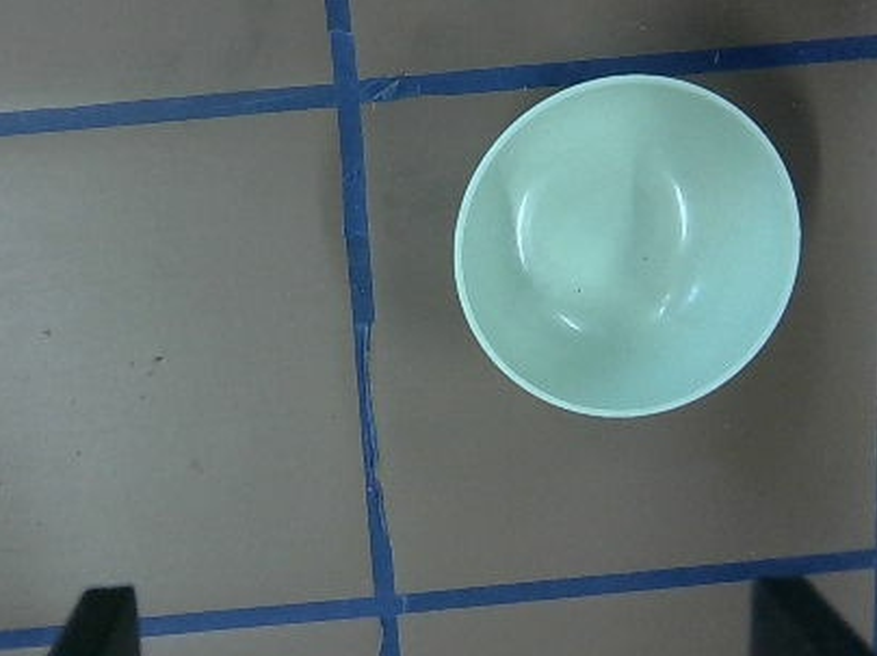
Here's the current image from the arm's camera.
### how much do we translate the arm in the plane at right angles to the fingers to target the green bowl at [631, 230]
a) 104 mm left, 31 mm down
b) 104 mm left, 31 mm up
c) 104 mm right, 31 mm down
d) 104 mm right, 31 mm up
d) 104 mm right, 31 mm up

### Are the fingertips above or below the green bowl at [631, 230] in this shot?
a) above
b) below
b) below

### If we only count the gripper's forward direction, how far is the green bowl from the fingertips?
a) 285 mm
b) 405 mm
a) 285 mm

